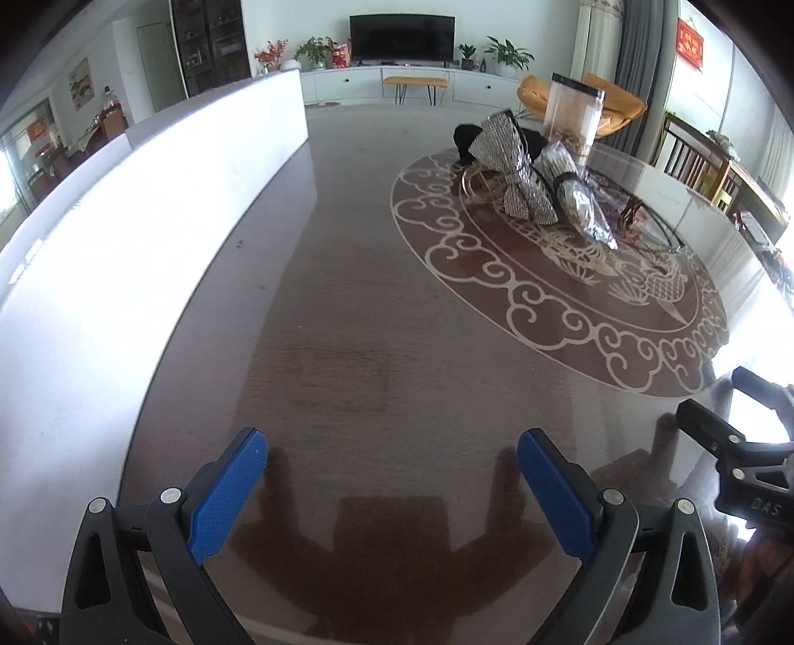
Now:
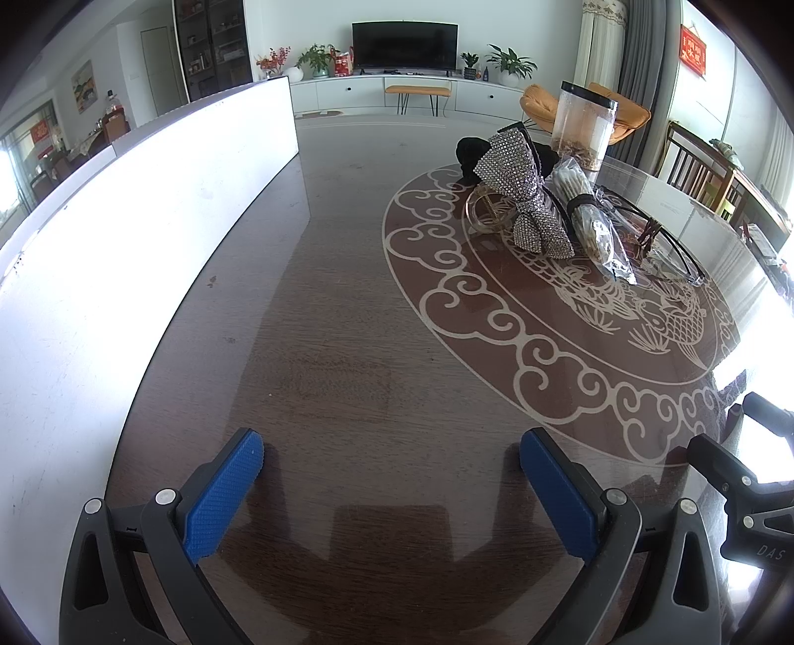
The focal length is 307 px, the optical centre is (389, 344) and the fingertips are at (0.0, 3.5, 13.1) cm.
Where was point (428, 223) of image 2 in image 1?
[430, 196]
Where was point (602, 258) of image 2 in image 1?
[583, 224]
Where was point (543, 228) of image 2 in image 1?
[529, 197]
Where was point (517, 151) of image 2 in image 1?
[505, 133]
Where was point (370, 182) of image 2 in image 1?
[377, 163]
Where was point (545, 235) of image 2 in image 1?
[531, 204]
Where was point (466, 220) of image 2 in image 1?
[463, 193]
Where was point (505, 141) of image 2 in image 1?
[495, 125]
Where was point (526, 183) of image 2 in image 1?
[513, 159]
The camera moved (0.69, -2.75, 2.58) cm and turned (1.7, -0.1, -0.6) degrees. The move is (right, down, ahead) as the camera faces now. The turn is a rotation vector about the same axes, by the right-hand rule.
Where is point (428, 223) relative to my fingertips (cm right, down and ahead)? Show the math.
Same point in image 1: (430, 196)
Lens distortion: too large to triangulate
Depth ~ 20.1 cm
Right of the camera ~ 2.7 cm
Down from the camera ~ -8.4 cm
Offset = (right, down, depth) - fingertips = (2.7, -8.4, 20.1) - (0.0, 3.5, 13.1) = (2.7, -11.9, 7.0) cm
Is that point where the fingertips would close? no
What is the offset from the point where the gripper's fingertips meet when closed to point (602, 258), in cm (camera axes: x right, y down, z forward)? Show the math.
Same point in image 1: (583, 224)
Lens distortion: too large to triangulate
Depth ~ 16.5 cm
Right of the camera ~ 14.4 cm
Down from the camera ~ -5.8 cm
Offset = (right, down, depth) - fingertips = (14.4, -5.8, 16.5) - (0.0, 3.5, 13.1) = (14.4, -9.3, 3.4) cm
Is that point where the fingertips would close? no
